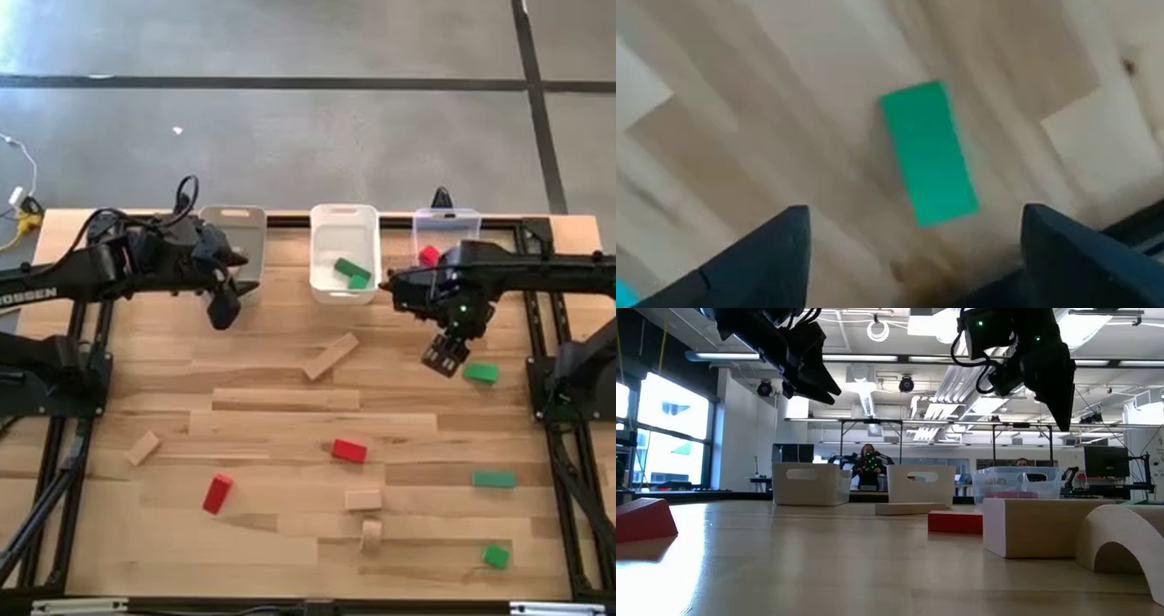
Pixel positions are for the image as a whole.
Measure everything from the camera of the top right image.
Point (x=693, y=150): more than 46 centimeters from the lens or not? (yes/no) no
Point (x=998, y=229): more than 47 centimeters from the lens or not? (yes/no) no
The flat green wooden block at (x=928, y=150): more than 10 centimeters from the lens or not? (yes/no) yes
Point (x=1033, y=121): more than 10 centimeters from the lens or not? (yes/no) yes
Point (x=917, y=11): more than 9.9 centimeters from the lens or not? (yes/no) yes
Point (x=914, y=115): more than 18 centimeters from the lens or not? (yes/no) yes
